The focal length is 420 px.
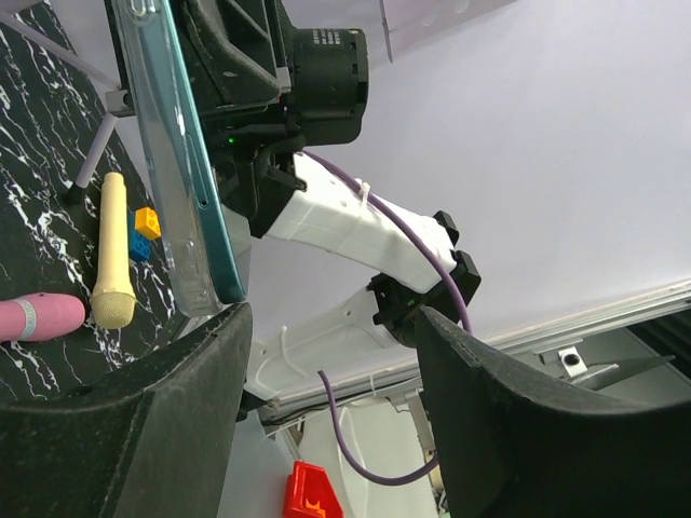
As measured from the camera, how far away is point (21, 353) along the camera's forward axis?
39.2 centimetres

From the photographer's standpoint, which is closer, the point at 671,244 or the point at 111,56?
the point at 111,56

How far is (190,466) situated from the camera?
87 millimetres

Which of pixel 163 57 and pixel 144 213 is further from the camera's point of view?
pixel 144 213

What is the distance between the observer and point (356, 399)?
892 millimetres

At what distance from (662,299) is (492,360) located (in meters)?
0.95

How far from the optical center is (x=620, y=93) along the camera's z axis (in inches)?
26.46

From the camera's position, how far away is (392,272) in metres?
0.40

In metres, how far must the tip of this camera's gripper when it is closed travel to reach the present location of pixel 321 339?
0.35

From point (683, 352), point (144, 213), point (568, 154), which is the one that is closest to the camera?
point (144, 213)

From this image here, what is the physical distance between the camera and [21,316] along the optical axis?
1.184ft

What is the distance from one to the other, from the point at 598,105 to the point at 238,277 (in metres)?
0.77

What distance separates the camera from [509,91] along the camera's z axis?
669 mm

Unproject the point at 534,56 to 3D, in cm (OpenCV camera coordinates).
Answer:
(30.5, -31.8, 64.6)

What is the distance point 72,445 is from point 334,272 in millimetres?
766

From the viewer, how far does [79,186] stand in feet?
1.68

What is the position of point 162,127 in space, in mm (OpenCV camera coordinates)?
(-42, -32, 101)

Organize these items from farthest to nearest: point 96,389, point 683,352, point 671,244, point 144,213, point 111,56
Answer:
point 683,352 → point 671,244 → point 111,56 → point 144,213 → point 96,389

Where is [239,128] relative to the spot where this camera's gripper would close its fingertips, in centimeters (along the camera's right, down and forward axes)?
(-6.5, -10.9, 13.6)

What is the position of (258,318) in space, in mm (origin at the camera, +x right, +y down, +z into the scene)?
(-161, 115, 863)

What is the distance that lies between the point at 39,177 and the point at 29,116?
0.269 feet

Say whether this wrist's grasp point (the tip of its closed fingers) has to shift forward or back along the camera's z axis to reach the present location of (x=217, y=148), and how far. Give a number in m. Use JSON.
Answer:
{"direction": "forward", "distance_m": 0.127}

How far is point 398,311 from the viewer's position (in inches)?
17.52

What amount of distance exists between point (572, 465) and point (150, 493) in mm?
66

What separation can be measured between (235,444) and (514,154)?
27.37 inches

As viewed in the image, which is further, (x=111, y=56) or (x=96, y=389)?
(x=111, y=56)

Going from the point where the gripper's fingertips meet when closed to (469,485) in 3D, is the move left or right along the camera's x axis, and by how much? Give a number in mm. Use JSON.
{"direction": "right", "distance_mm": 30}
